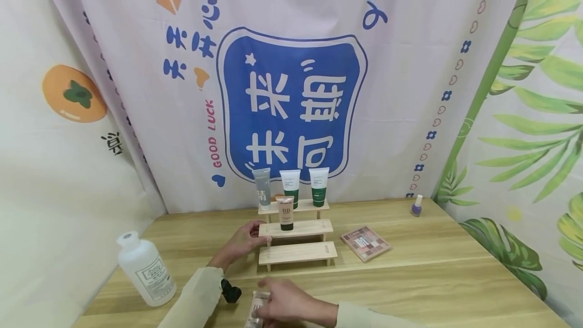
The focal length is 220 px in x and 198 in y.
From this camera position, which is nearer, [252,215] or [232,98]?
[232,98]

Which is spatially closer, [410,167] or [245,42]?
[245,42]

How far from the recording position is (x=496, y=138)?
0.582 metres

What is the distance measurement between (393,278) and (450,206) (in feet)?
1.321

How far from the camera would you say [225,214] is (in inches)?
31.22

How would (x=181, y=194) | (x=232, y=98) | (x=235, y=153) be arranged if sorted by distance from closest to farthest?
1. (x=232, y=98)
2. (x=235, y=153)
3. (x=181, y=194)

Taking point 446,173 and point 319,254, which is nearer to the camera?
point 319,254

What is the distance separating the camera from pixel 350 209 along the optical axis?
783 mm

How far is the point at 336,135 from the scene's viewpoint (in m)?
0.689

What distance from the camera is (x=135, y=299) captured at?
20.83 inches

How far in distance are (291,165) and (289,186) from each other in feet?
0.495

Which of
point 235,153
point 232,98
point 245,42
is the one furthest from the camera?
point 235,153

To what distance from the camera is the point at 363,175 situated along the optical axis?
775mm

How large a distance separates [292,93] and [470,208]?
671mm

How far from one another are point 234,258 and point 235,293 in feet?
0.259

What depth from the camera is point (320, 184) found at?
0.585m

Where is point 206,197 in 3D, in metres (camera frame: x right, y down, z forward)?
(-0.326, 0.131, 0.776)

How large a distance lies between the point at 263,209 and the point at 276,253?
0.131 m

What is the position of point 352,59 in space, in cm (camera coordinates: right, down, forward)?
(13.8, -29.9, 56.0)

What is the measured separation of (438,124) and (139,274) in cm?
88.6

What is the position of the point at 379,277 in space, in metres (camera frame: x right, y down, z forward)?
(0.196, 0.303, 0.527)

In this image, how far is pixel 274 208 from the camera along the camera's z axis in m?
0.622

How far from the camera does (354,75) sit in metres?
0.597
